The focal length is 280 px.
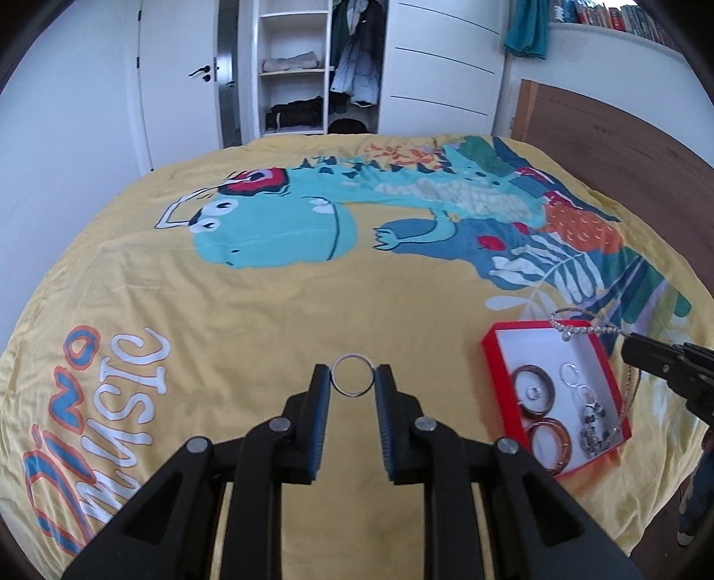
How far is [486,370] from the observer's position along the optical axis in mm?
301

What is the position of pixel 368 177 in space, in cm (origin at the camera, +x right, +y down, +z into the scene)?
(4.1, -33.0, 68.1)

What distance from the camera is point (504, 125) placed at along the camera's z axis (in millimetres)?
1225

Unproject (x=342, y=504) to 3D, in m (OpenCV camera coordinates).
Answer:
(-0.010, 0.183, 0.197)

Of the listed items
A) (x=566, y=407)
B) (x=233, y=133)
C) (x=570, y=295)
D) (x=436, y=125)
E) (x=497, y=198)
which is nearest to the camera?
(x=566, y=407)

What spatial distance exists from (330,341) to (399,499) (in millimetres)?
196

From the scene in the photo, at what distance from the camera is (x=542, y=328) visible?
1.050 feet

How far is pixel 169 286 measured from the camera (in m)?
0.368

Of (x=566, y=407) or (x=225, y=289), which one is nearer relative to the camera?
(x=566, y=407)

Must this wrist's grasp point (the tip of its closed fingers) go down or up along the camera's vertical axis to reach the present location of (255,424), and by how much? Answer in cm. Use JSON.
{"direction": "down", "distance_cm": 9.1}

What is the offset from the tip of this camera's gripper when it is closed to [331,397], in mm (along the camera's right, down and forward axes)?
(-23, 67, 146)

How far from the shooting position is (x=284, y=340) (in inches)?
12.64

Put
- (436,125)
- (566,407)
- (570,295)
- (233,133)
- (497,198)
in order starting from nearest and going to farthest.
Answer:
1. (566,407)
2. (570,295)
3. (497,198)
4. (436,125)
5. (233,133)

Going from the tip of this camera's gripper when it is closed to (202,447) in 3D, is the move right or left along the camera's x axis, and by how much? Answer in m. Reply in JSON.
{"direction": "left", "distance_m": 0.044}

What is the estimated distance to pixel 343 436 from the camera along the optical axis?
247 millimetres

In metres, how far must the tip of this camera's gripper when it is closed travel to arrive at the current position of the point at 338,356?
0.184

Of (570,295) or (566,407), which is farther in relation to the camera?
(570,295)

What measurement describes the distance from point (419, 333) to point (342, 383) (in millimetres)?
120

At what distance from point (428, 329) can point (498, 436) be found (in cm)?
16.3

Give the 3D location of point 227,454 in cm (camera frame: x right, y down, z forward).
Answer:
(-3.8, 4.7, 6.8)

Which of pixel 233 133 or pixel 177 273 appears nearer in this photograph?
pixel 177 273

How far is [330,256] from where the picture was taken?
434 mm

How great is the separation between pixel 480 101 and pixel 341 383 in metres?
1.738

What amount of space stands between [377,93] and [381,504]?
5.250 ft

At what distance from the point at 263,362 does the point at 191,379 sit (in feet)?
0.305

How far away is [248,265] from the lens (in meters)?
0.412

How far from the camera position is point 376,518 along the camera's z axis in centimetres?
18.8
